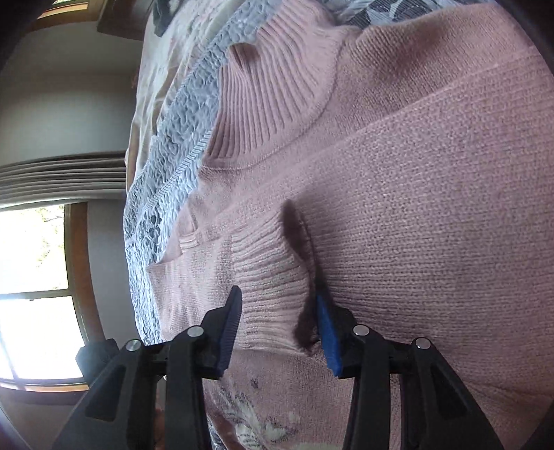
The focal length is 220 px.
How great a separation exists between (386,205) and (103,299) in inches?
61.03

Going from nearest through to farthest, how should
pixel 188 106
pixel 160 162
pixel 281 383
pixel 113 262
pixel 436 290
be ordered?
pixel 436 290
pixel 281 383
pixel 188 106
pixel 160 162
pixel 113 262

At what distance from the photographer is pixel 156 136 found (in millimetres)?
397

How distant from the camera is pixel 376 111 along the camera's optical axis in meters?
0.079

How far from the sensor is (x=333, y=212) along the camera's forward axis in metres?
0.102

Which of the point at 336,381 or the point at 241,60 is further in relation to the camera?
the point at 241,60

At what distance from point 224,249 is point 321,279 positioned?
0.099 meters

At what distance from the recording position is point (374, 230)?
0.274 feet

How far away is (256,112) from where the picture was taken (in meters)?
0.159

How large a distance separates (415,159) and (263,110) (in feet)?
0.406

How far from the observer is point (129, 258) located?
699 millimetres

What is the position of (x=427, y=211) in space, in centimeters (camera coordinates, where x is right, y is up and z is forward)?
(5.5, 0.6, 6.5)

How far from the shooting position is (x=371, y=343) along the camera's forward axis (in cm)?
6.4

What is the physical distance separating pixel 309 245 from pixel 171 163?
32.7cm

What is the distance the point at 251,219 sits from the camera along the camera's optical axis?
15.5 cm

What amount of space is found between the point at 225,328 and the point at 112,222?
1471mm

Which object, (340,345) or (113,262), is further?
(113,262)

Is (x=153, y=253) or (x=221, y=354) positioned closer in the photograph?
(x=221, y=354)

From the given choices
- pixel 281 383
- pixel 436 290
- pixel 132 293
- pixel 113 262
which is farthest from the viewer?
pixel 113 262

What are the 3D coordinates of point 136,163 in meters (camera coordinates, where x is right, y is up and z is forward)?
(-0.507, 0.229, 0.634)

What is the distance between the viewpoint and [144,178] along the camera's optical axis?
483 millimetres

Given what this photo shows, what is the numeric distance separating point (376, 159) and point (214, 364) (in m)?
0.101

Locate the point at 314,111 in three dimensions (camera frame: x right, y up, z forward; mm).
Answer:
(22, 66, 109)
